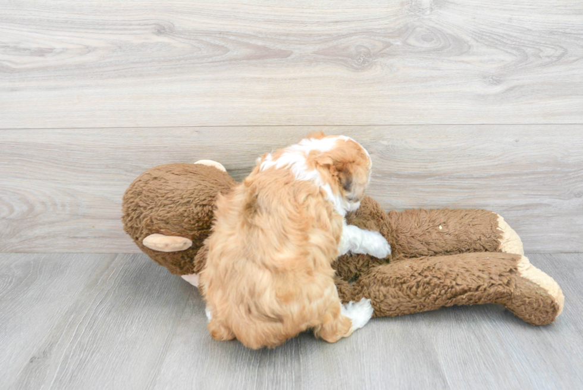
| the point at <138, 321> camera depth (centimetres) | 70.9 |
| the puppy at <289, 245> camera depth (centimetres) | 58.3 |
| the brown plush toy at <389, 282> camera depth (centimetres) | 67.4 |
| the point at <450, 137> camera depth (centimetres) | 74.6 |
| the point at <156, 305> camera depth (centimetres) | 74.0 |
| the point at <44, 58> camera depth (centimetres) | 73.8 |
